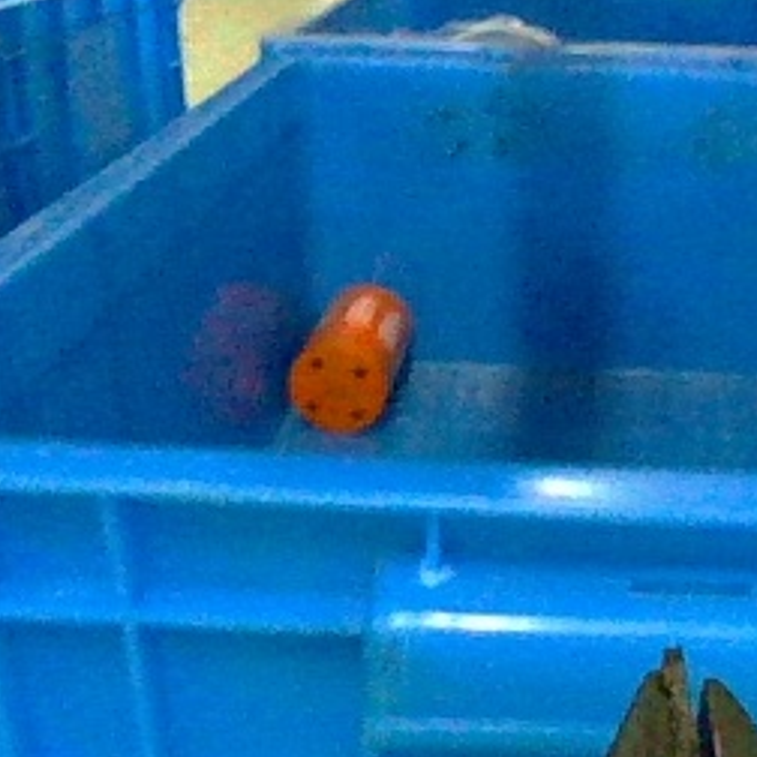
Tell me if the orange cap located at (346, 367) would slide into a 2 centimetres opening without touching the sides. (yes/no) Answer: No
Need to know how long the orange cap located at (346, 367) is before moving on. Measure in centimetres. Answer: 7.1 centimetres
